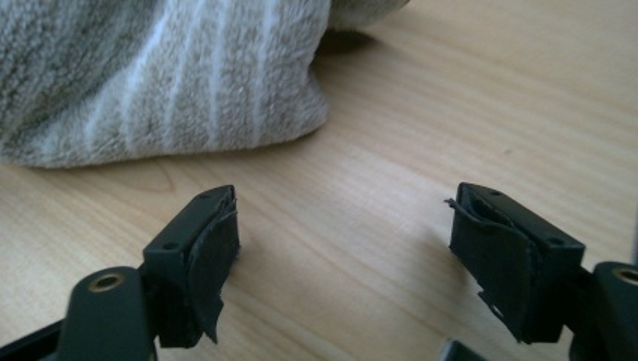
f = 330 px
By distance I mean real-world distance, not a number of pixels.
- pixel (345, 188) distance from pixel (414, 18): 4.4 in
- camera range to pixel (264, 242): 5.7 in
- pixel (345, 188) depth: 6.0 in
